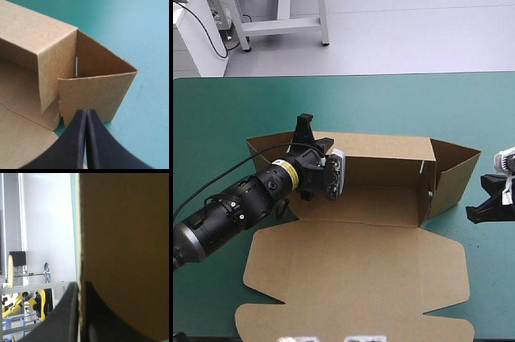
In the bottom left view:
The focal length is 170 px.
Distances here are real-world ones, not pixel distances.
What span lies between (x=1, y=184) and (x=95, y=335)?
432.3 centimetres

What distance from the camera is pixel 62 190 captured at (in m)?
2.520

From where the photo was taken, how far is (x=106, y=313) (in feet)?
0.262

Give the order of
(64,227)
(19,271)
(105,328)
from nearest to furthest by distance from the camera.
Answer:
1. (105,328)
2. (64,227)
3. (19,271)

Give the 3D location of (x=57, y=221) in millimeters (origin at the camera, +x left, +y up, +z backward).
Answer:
(417, 568, -2696)

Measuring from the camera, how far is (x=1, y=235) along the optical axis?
3.681 metres

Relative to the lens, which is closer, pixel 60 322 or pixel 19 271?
pixel 60 322

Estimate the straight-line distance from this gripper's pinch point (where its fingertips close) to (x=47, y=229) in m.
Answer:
2.966

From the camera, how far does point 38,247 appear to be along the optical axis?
3.348 metres

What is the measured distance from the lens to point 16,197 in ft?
12.479

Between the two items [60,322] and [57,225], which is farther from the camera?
[57,225]

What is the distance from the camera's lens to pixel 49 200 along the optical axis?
288.6 cm

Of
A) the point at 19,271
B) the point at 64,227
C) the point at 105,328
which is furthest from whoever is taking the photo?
the point at 19,271

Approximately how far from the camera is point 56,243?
2.766 metres

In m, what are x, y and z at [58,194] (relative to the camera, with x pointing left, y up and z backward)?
(0.398, 0.968, -2.629)

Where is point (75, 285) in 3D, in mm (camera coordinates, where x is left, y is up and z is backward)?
(5, -18, -110)

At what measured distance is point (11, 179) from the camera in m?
3.766

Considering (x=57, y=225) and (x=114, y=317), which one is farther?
(x=57, y=225)

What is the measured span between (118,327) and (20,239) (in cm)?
410.8

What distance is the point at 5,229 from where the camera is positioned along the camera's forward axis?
12.172 feet

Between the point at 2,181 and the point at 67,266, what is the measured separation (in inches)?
103.10

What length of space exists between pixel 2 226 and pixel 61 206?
1792mm

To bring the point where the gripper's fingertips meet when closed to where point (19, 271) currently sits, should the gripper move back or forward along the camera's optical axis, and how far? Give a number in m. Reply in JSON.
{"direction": "forward", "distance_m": 3.654}

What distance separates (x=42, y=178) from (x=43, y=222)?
0.783m

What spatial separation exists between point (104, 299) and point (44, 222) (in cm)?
307.1

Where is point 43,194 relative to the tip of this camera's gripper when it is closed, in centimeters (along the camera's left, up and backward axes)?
(72.1, 115.8, -291.6)
